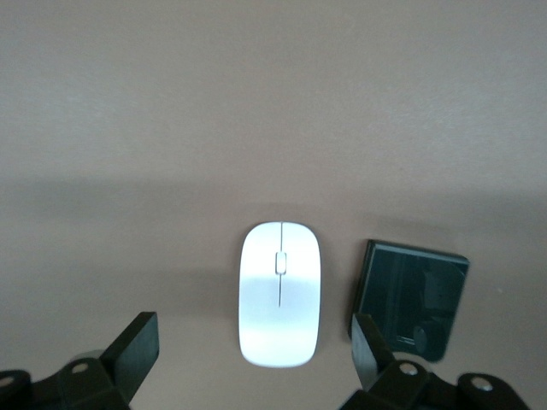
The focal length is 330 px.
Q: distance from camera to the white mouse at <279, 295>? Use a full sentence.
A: The distance from the camera to the white mouse at <279, 295> is 23 cm.
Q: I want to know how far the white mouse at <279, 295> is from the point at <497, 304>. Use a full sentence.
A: The direct distance between the white mouse at <279, 295> and the point at <497, 304> works out to 17 cm.
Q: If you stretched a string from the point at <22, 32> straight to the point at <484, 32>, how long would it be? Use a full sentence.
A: The point at <22, 32> and the point at <484, 32> are 32 cm apart.
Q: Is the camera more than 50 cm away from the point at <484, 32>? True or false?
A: false
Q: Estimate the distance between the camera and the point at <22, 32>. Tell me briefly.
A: The depth of the point at <22, 32> is 23 cm.
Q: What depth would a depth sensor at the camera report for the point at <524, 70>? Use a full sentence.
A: The camera's distance to the point at <524, 70> comes out to 23 cm.
